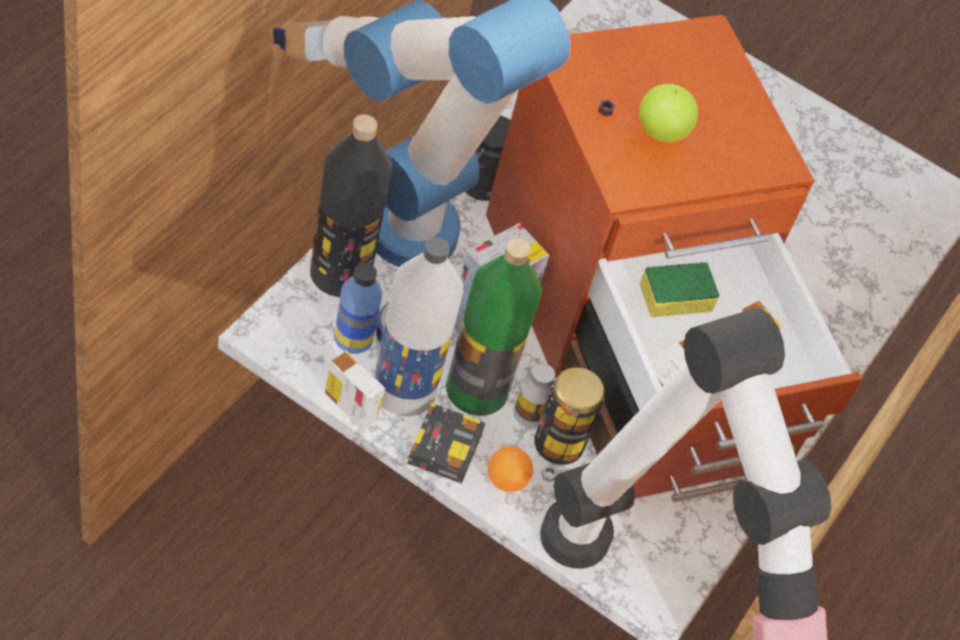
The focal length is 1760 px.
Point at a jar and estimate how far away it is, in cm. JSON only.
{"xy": [569, 416], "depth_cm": 224.8}
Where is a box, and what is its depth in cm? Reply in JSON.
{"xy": [446, 443], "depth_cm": 230.5}
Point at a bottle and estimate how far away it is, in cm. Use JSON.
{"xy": [533, 396], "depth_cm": 231.9}
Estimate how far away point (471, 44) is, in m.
2.100
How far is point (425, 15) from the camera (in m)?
2.351
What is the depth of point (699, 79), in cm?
230.8
